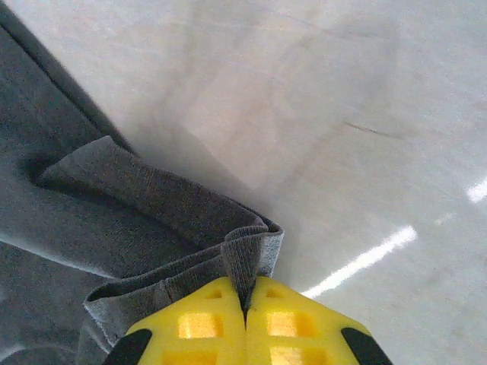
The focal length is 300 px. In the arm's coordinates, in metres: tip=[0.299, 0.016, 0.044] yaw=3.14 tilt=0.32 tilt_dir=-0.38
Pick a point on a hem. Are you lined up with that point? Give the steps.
Hem: at (247, 255)
Going straight down, the gripper lands at: (268, 240)
Error right in the image ~ 0.001 m
Error up in the image ~ 0.013 m (measured in the arm's xy plane; from this camera angle, the point appears below the landing spot)
Image right, in the arm's axes = (cos(yaw), sin(yaw)) = (cos(3.14), sin(3.14)) = (-1.000, 0.002)
Image up, in the arm's axes = (-sin(yaw), cos(yaw)) = (-0.002, -1.000)
Move = error right * image right + error up * image up = 0.001 * (-1.000, 0.002) + 0.013 * (-0.002, -1.000) = (-0.001, -0.013) m
Goal = tip + move = (0.299, 0.016) + (-0.001, -0.013) = (0.298, 0.003) m
Distance to move = sqrt((-0.001)**2 + (-0.013)**2) = 0.013 m
Lined up (within 0.02 m)? 0.013 < 0.02, so yes
